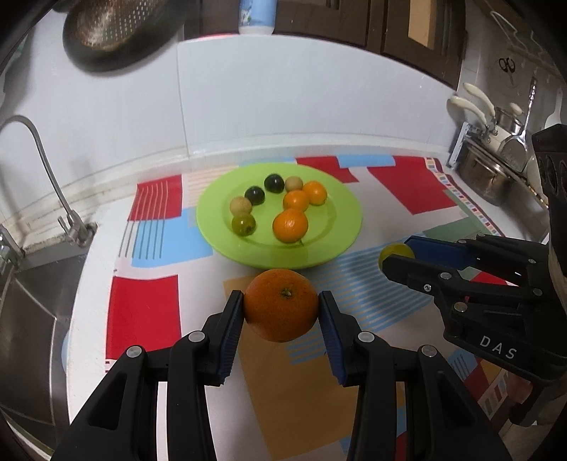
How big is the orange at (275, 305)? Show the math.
Actual size: about 3.7 cm
Edges: (243, 305), (318, 305)
Apparent size = 318 - 243 = 75 px
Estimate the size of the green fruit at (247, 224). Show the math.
Actual size: about 2.9 cm
Edges: (231, 224), (256, 224)
Apparent size = 256 - 231 = 25 px
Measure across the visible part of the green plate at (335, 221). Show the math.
Actual size: about 21.4 cm
Edges: (196, 214), (361, 216)
Apparent size = sqrt((361 - 196)^2 + (216 - 214)^2) = 165 px
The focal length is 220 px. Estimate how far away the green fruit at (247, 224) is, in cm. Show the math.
Depth = focal length * actual size / apparent size = 220 * 2.9 / 25 = 25.5 cm
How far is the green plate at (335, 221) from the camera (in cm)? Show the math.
Depth = focal length * actual size / apparent size = 220 * 21.4 / 165 = 28.5 cm
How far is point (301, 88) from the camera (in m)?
0.303
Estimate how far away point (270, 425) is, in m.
0.126
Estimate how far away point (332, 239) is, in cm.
24.9
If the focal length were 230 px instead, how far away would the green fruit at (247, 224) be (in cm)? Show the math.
Depth = focal length * actual size / apparent size = 230 * 2.9 / 25 = 26.7 cm
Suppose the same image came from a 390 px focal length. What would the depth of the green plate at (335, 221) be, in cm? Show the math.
Depth = focal length * actual size / apparent size = 390 * 21.4 / 165 = 50.6 cm
